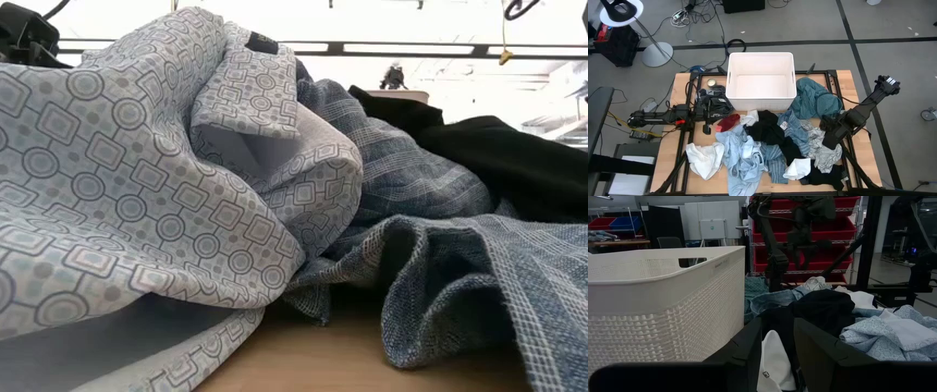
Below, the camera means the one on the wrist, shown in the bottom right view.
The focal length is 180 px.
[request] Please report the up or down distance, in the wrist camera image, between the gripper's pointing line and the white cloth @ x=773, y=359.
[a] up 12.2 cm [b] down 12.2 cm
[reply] [b]
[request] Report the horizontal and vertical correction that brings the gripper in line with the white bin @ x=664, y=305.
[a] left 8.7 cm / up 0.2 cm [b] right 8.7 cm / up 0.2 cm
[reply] [a]
